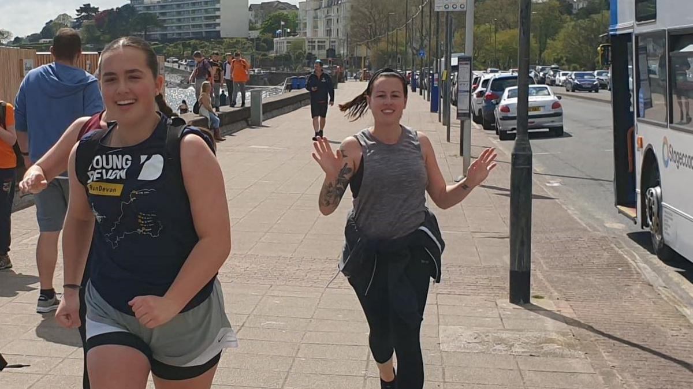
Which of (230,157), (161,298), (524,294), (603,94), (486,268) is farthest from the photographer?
(603,94)

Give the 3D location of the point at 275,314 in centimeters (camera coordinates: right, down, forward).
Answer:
(-53, 88, 675)

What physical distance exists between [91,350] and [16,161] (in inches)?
209

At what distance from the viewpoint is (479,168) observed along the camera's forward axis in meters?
4.49

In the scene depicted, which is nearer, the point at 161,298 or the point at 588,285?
the point at 161,298

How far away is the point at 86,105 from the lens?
5.94 metres

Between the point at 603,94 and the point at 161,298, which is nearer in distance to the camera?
the point at 161,298

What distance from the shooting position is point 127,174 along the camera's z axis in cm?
308

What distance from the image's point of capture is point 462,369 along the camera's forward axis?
5.55 metres

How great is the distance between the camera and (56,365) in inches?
212

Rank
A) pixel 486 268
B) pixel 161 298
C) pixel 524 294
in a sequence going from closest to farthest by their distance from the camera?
pixel 161 298 < pixel 524 294 < pixel 486 268

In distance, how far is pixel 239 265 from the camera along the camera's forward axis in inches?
335

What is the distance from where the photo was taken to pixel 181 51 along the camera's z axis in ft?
220

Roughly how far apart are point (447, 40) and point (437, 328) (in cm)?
1592

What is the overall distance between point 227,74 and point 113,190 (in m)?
25.4

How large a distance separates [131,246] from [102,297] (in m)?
0.24

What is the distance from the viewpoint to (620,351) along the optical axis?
20.0 feet

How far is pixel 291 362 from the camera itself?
561 centimetres

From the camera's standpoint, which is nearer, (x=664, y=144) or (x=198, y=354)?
(x=198, y=354)

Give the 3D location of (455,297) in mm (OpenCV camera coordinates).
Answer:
(888, 837, 7441)

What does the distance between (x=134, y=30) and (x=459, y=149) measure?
414 inches

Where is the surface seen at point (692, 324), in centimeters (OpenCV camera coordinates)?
(261, 98, 692)

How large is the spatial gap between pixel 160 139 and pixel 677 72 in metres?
6.92
